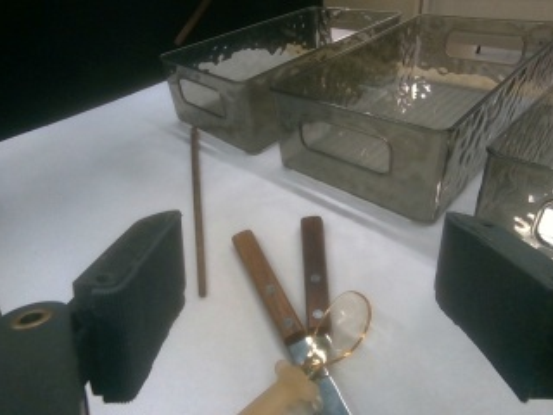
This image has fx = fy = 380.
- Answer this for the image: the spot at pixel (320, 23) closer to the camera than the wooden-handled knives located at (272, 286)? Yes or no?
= no
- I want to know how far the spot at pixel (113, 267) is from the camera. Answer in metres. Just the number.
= 0.071
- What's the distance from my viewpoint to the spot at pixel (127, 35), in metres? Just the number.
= 1.069
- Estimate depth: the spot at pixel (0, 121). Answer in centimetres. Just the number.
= 103.9
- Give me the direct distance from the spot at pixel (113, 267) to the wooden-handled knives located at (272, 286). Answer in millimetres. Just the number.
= 170
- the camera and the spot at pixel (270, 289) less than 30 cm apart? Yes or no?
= yes
